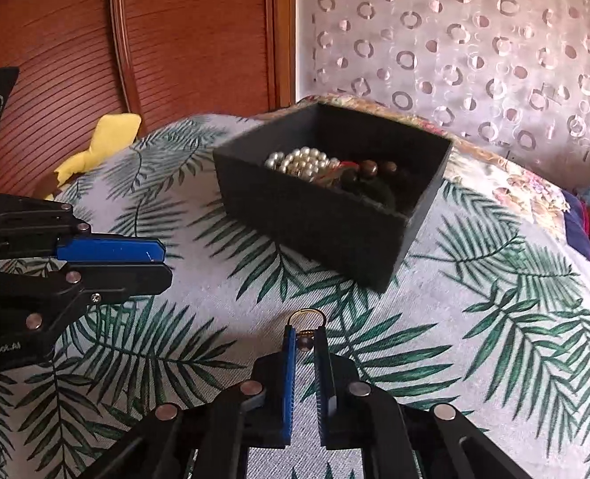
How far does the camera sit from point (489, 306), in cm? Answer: ~13.7 centimetres
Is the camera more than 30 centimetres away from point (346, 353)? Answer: Nope
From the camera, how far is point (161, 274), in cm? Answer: ~12.0 centimetres
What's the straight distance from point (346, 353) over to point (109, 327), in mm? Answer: ~144 millimetres
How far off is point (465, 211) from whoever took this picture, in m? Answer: ~0.204 metres
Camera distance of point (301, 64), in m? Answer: ~1.947 metres
